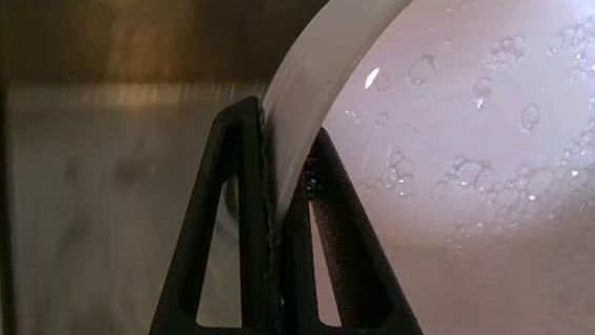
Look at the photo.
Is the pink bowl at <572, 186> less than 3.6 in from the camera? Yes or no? no
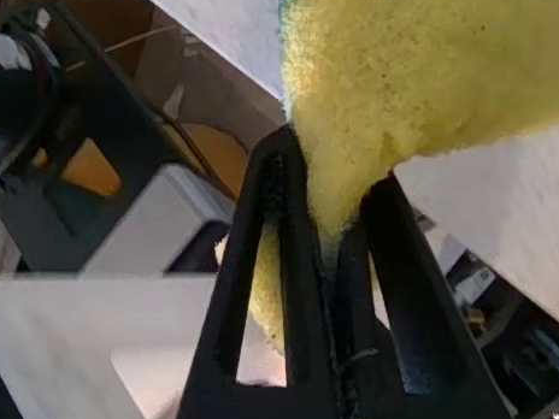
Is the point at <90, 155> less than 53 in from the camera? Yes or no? yes
